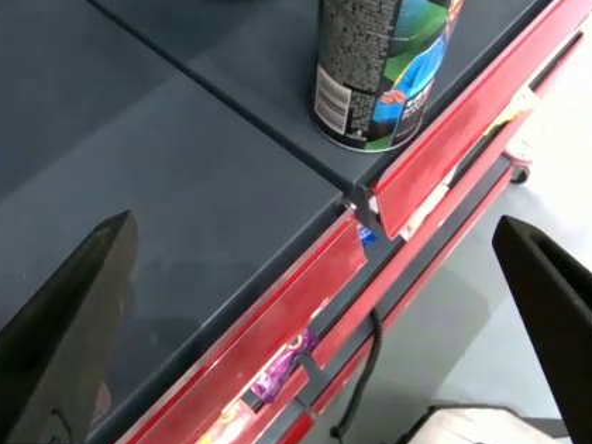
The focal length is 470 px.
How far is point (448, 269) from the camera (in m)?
1.22
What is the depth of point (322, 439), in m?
1.01
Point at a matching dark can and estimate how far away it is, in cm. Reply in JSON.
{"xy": [386, 26], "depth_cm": 19.8}
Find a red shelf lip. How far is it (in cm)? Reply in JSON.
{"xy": [443, 144], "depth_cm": 29.4}
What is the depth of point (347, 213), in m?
0.25
